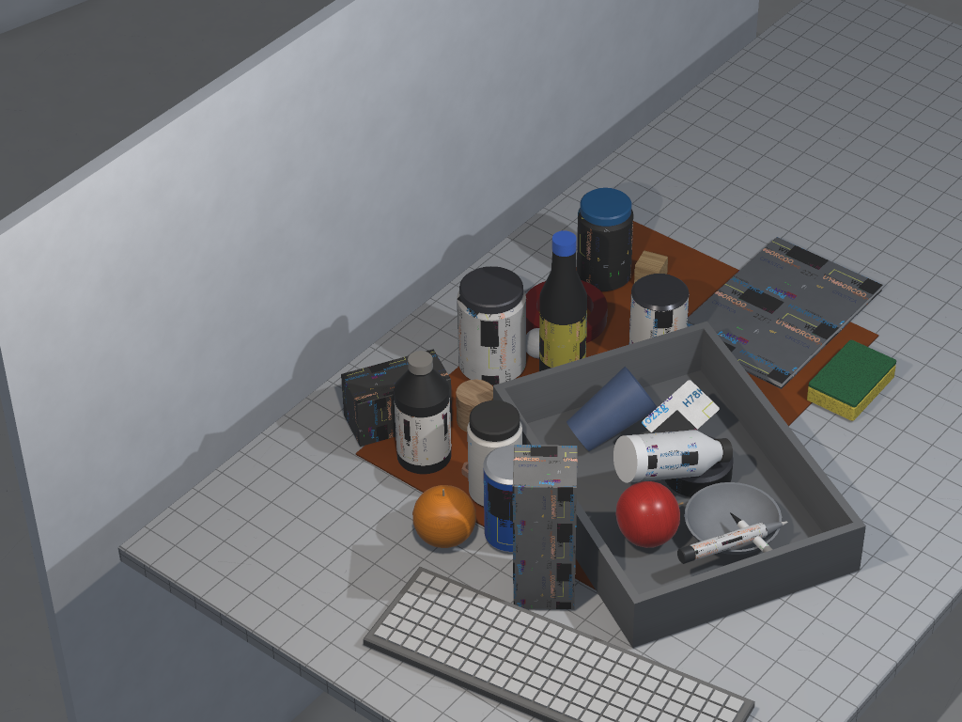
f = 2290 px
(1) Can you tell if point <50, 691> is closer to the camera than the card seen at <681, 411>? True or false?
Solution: false
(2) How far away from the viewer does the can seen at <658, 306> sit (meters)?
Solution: About 2.92 meters.
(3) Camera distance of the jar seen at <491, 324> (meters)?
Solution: I'd say 2.90 meters.
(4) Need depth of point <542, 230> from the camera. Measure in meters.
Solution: About 3.22 meters.
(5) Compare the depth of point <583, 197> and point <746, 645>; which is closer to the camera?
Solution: It looks like point <746, 645> is nearer.
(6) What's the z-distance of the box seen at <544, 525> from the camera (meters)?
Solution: Around 2.59 meters.
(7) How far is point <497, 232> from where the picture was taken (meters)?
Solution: Somewhere near 3.47 meters.
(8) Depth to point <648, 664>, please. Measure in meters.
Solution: The camera is 2.60 meters from point <648, 664>.
